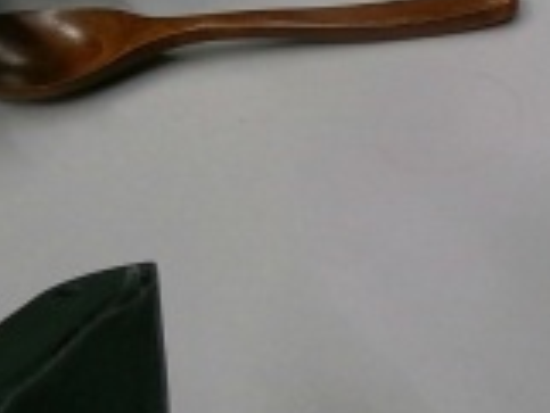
i need the depth for the spoon at (237, 29)
Tell me briefly. 24cm, roughly.
Which of pixel (162, 32) and pixel (227, 360) is at the front, depth-wise? Tell me briefly. It's pixel (227, 360).
How far does the camera sit from pixel (428, 172)? Tell me briefly. The depth is 18cm.
Find the distance between pixel (145, 226) and the camera. Tell me briefly. That's 20cm.
What's the camera depth reading for pixel (497, 25)? Tell me briefly. It's 21cm away.
How far back from the lens is pixel (134, 319)? Tell me briefly. Somewhere near 8cm.
